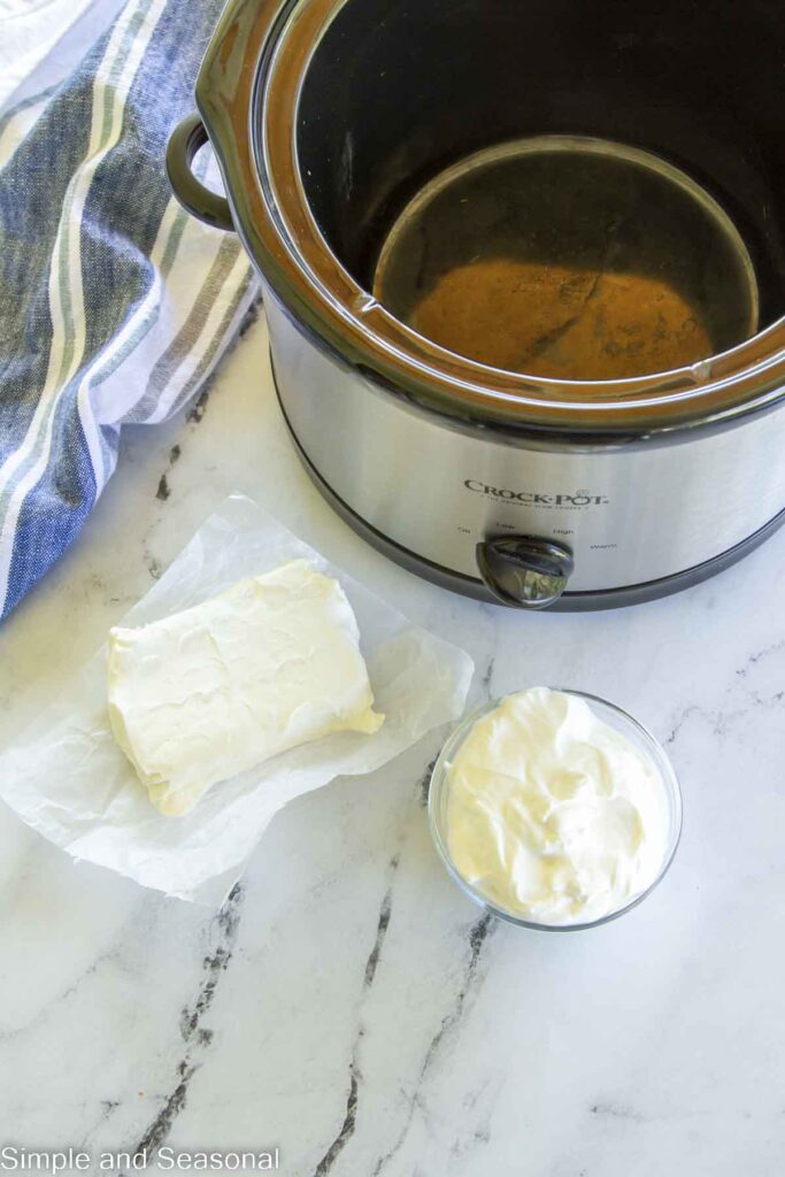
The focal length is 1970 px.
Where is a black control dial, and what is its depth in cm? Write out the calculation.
Position in the image: (525, 570)
Endpoints: (477, 561), (569, 577)
Size in pixels = sqrt((569 - 477)**2 + (577 - 561)**2) = 93 px
True size ~ 3.7 cm
Distance = focal length * true size / size in pixels = 1970 * 3.7 / 93 = 78.4 cm
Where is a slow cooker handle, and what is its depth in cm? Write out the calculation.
Position in the image: (189, 181)
Endpoints: (178, 124), (214, 228)
Size in pixels = sqrt((214 - 178)**2 + (228 - 124)**2) = 110 px
True size ~ 4.3 cm
Distance = focal length * true size / size in pixels = 1970 * 4.3 / 110 = 77.0 cm
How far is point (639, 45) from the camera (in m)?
0.871
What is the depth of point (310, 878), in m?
0.827
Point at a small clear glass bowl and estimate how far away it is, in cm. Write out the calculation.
Position in the image: (612, 722)
Endpoints: (431, 830), (678, 783)
Size in pixels = sqrt((678 - 431)**2 + (830 - 783)**2) = 251 px
True size ~ 10.4 cm
Distance = focal length * true size / size in pixels = 1970 * 10.4 / 251 = 81.6 cm
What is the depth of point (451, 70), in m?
0.875
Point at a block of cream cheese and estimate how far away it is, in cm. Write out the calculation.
Position in the image: (238, 683)
Endpoints: (117, 741), (355, 622)
Size in pixels = sqrt((355 - 117)**2 + (741 - 622)**2) = 266 px
True size ~ 11.0 cm
Distance = focal length * true size / size in pixels = 1970 * 11.0 / 266 = 81.5 cm
